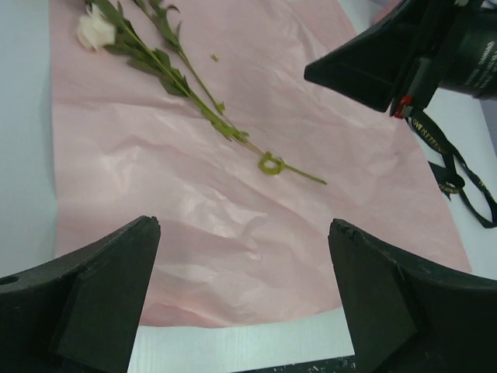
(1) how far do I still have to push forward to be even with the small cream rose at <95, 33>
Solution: 27.0 centimetres or so.
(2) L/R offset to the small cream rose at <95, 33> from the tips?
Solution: Probably 16.7 centimetres left.
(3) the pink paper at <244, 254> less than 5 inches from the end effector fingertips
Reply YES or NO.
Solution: NO
